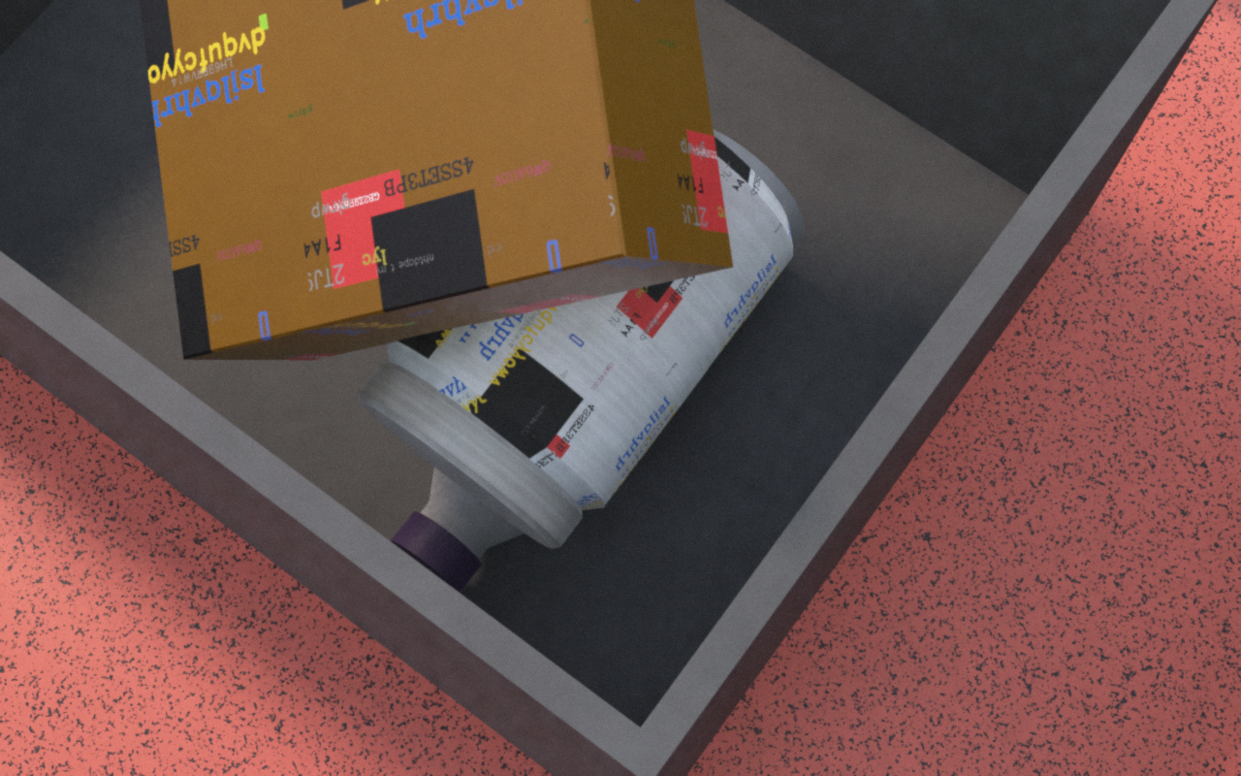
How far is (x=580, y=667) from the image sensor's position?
2.041 feet

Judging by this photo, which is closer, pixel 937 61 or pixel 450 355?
pixel 450 355

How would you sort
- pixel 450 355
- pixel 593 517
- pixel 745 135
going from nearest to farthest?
pixel 450 355, pixel 593 517, pixel 745 135

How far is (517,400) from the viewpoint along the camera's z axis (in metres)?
0.50

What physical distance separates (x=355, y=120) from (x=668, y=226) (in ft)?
0.29

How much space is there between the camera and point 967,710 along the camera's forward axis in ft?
2.04

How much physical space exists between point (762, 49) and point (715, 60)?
0.064 feet

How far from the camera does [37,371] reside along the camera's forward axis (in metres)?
0.61

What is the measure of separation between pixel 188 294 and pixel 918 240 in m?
0.30

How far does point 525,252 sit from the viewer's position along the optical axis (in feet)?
1.41

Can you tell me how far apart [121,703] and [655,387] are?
0.796 feet

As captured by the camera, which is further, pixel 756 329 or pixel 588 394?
pixel 756 329

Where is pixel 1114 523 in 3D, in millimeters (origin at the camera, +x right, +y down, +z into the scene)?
(183, 50, 644)

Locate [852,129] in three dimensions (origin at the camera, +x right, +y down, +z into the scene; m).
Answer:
(0.093, -0.103, 0.693)

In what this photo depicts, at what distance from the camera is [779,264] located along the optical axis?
0.54 meters

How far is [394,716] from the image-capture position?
0.62 m

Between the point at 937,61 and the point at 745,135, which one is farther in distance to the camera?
the point at 745,135

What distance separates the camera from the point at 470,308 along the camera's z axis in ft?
1.54

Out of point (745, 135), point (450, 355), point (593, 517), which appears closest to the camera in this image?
point (450, 355)

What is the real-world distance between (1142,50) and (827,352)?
0.611ft

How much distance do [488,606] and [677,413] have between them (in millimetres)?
101

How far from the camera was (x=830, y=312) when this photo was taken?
0.67 meters

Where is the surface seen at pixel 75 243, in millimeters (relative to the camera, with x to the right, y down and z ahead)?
(-212, -56, 676)
